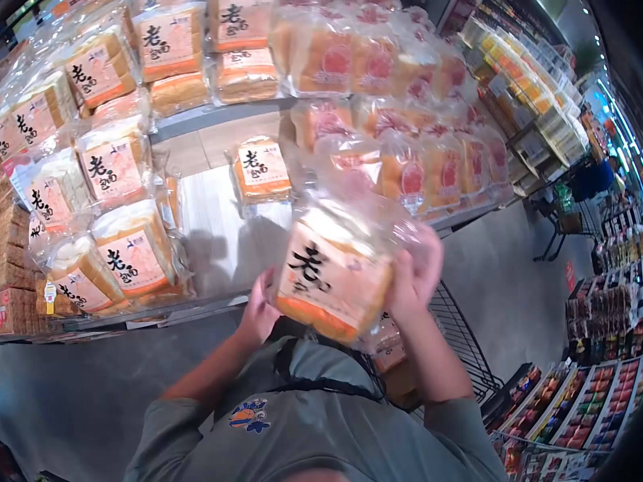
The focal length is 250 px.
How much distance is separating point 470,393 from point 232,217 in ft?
2.428

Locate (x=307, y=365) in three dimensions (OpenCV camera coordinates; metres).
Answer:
(-0.021, 0.221, 0.400)

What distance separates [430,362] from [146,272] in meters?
0.547

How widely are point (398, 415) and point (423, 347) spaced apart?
10.4 cm

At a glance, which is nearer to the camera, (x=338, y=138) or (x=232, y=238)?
(x=338, y=138)

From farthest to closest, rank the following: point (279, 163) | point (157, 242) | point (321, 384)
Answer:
point (279, 163)
point (157, 242)
point (321, 384)

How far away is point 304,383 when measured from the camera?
0.349 m

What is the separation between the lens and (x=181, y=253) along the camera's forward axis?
0.585m

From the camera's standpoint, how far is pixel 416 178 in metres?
0.526

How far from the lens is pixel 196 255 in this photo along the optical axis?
2.101 feet

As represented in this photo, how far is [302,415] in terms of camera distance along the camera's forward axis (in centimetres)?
25.5

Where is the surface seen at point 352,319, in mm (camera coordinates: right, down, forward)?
(42, 101, 310)

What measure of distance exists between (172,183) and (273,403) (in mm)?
622

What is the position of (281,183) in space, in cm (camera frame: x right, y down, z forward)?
(-10.9, -16.0, 66.9)

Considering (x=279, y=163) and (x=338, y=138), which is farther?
(x=279, y=163)

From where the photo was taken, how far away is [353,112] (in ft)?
1.858

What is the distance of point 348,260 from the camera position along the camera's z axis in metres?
0.264

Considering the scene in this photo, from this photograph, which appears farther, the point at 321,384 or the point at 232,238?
the point at 232,238

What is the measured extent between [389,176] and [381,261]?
12.59 inches

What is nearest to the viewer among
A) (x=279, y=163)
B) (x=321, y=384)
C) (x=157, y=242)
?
(x=321, y=384)

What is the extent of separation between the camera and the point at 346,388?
0.355m

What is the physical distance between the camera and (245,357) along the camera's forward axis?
0.384m

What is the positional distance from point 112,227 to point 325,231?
0.477 meters
